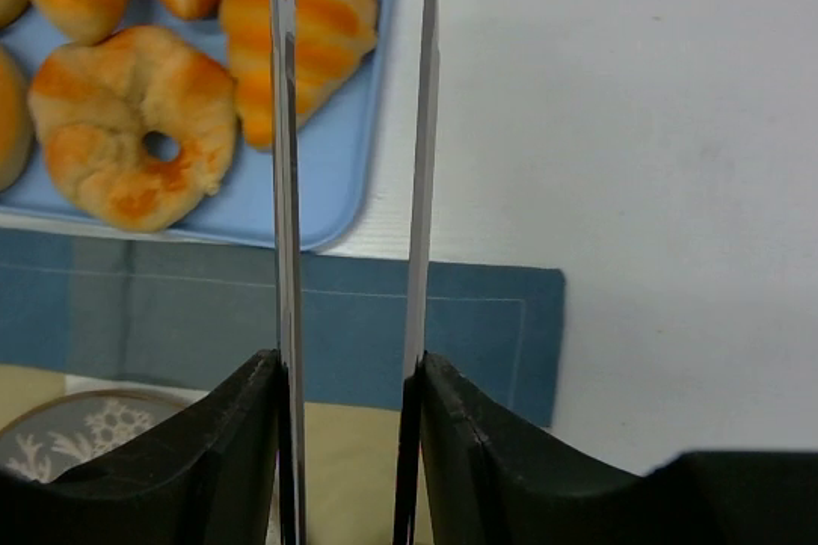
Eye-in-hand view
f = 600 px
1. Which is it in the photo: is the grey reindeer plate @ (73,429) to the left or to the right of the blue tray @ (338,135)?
left
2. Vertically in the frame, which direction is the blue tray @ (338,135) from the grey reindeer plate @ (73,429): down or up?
up
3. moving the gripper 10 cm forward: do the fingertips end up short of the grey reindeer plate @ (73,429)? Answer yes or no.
No
